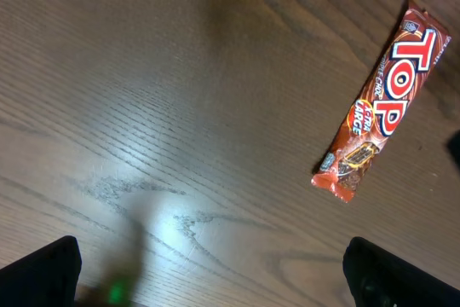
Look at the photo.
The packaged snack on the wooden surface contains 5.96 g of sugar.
Distance of the bar located at (380, 102) from the lens (cm)? Reply in plain English.
Answer: Depth: 24.4 centimeters.
Left or right of the gripper: the bar located at (380, 102)? Reply in plain English.
Answer: Easy: right.
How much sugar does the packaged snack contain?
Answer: 5.96 g
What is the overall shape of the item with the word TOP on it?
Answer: A long, thin rectangle
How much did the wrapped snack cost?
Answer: The photo doesn't show its price, so I can't tell.
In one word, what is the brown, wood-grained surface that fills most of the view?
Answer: Table
